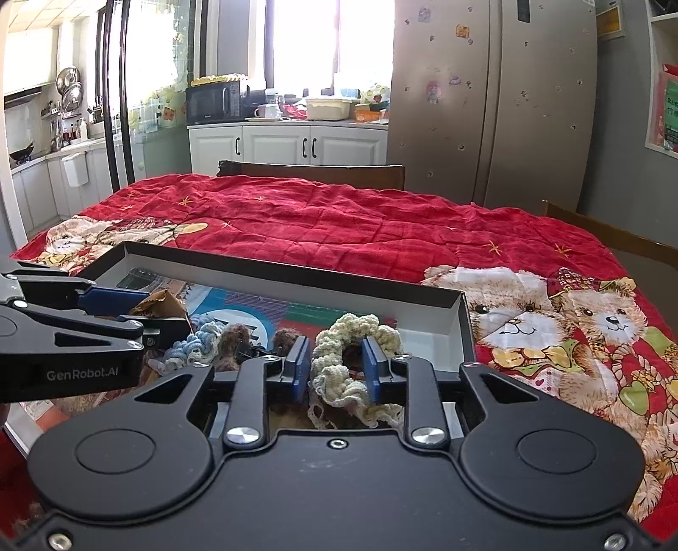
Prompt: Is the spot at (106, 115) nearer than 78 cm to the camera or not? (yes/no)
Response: no

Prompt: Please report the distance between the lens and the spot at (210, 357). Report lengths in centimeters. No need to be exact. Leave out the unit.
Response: 17

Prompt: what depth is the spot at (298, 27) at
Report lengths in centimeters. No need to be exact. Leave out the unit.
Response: 176

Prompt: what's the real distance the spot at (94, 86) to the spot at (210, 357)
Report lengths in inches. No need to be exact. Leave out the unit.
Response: 161

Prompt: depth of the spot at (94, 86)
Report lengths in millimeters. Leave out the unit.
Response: 2346

